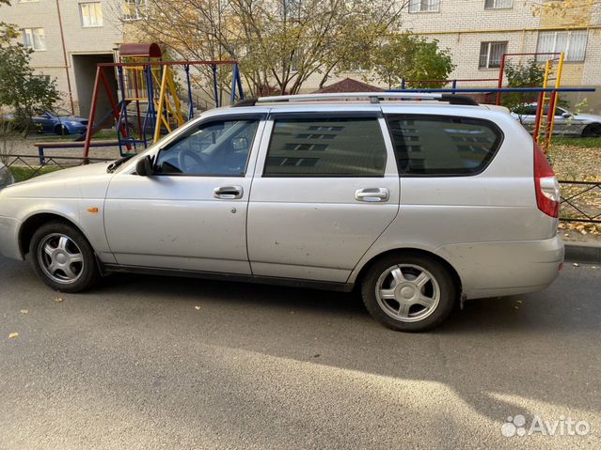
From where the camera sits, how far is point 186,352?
3.35 m

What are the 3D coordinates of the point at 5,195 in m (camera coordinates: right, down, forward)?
(-2.71, -0.27, 4.32)

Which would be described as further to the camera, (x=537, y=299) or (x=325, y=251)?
(x=537, y=299)

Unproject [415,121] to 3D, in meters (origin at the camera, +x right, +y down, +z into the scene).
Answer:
(0.85, -0.77, 3.50)

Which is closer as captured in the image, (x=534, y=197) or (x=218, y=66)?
(x=534, y=197)

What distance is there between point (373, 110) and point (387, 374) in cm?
192

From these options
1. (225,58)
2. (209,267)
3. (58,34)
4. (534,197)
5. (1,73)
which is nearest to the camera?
(534,197)

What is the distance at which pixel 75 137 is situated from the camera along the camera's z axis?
2037 cm

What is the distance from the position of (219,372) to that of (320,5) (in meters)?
8.82

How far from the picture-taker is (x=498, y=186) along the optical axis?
3.27 metres

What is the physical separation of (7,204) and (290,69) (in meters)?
7.60

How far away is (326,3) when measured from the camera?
32.8 feet

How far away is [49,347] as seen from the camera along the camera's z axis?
343 centimetres

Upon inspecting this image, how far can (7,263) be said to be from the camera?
515 cm

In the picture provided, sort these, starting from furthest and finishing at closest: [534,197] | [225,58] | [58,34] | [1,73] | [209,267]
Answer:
[58,34]
[1,73]
[225,58]
[209,267]
[534,197]

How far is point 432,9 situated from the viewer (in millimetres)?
23585

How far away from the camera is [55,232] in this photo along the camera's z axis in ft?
13.8

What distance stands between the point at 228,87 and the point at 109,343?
11029mm

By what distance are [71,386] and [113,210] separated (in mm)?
1507

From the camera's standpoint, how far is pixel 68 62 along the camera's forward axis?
98.0 feet

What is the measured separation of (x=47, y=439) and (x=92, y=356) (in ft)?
2.71

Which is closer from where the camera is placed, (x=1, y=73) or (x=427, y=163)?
(x=427, y=163)

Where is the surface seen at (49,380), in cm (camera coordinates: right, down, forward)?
(-162, 100, 302)
